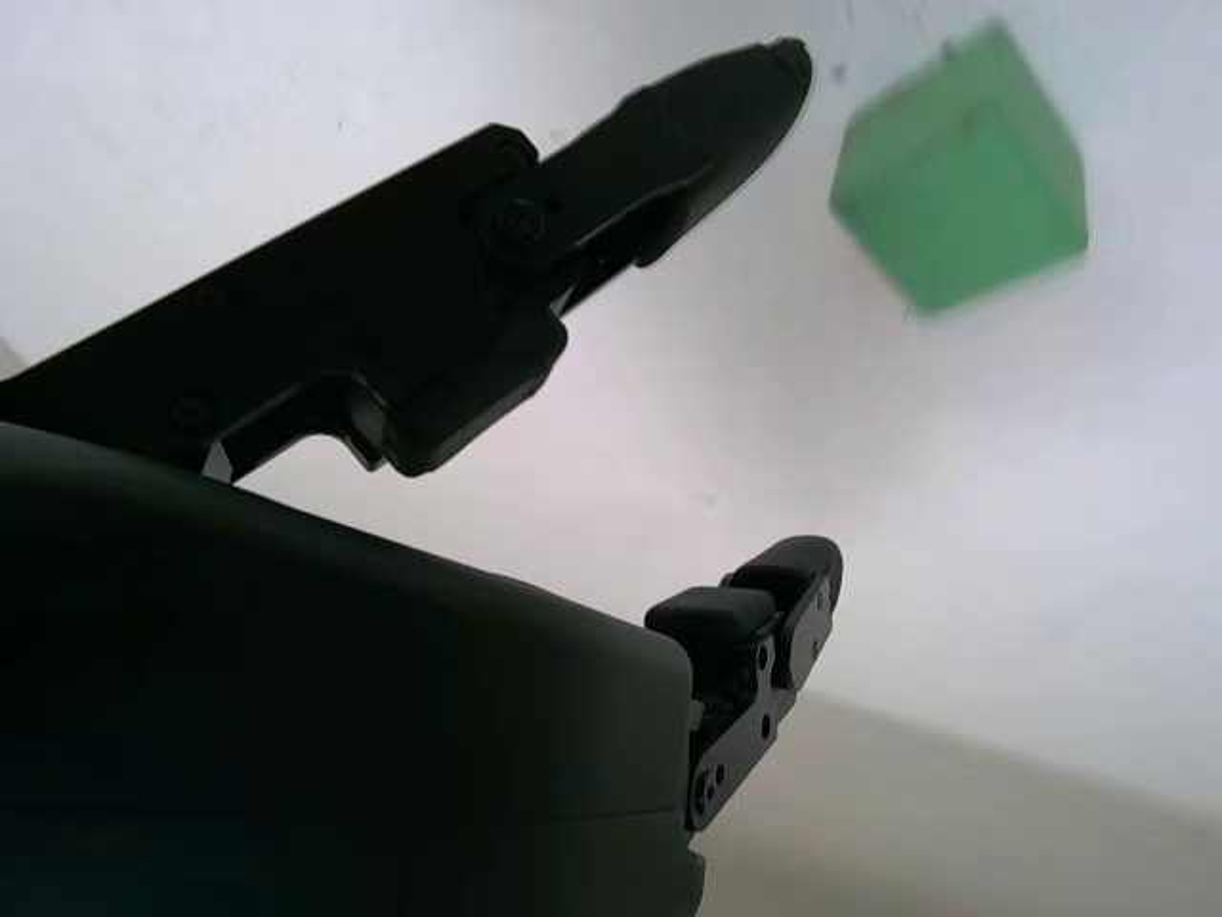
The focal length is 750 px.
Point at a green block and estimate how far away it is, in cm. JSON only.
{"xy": [961, 170], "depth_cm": 18.8}
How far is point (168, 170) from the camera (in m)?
0.376
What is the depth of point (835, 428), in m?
0.359
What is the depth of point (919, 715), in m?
0.598
